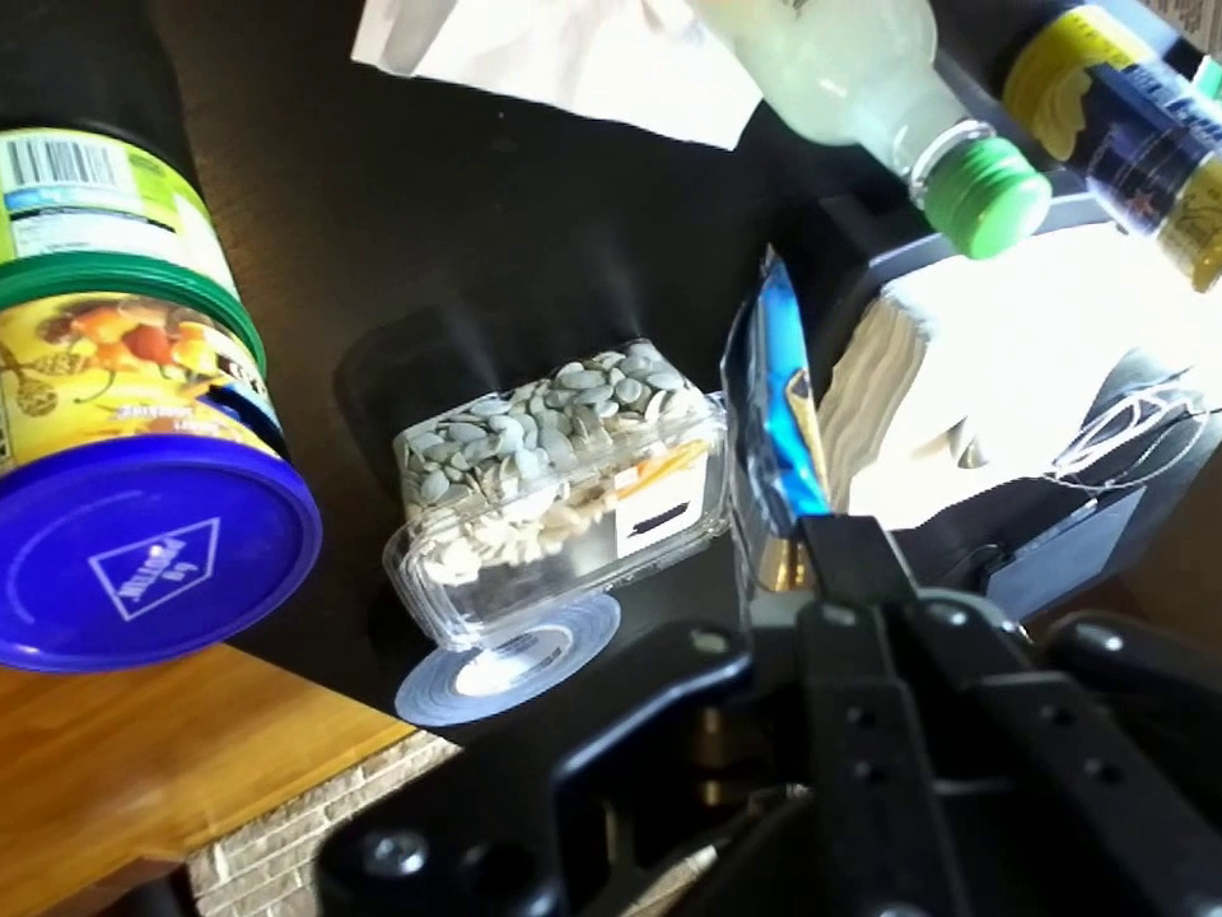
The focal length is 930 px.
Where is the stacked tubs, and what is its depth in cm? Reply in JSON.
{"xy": [87, 381], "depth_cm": 22.3}
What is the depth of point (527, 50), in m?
0.316
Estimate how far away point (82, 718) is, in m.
1.933
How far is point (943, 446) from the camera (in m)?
0.554
